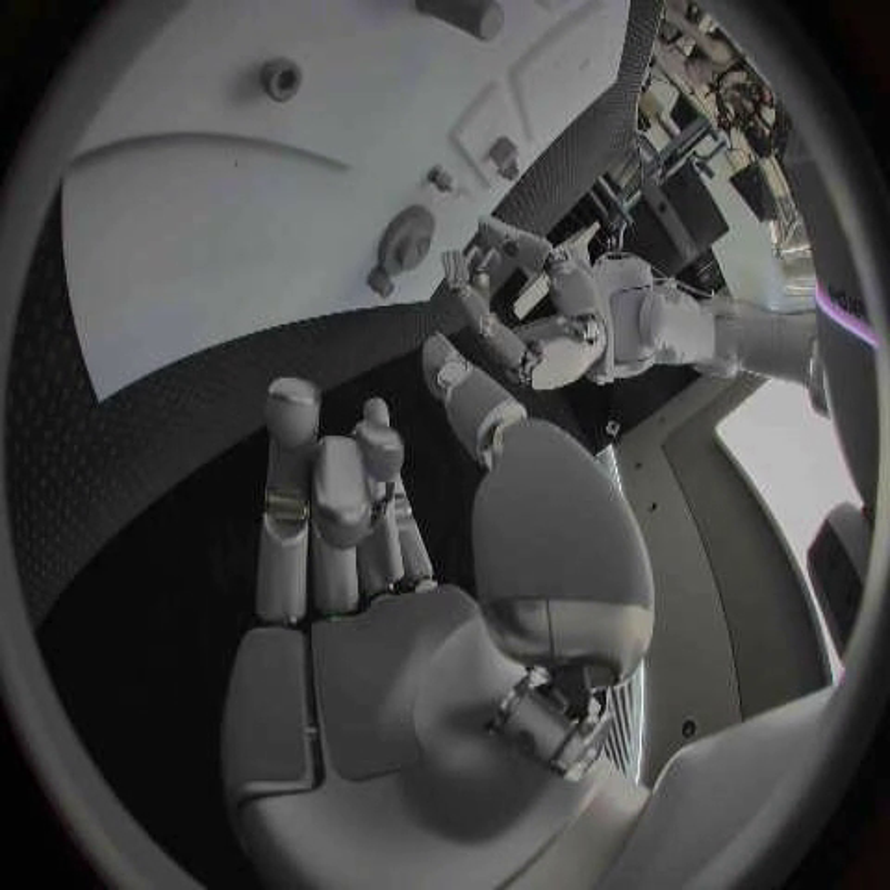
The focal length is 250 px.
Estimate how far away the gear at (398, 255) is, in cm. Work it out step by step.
True size ≈ 7.3 cm
Edges: (380, 293), (423, 208)
Size in the image = √((423 - 380)² + (293 - 208)²) = 95 px
Depth = focal length · true size / size in the image = 250 · 7.3 / 95 = 19.2 cm
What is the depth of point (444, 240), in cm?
25.8
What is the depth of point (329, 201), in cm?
11.6
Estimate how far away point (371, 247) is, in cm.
18.1
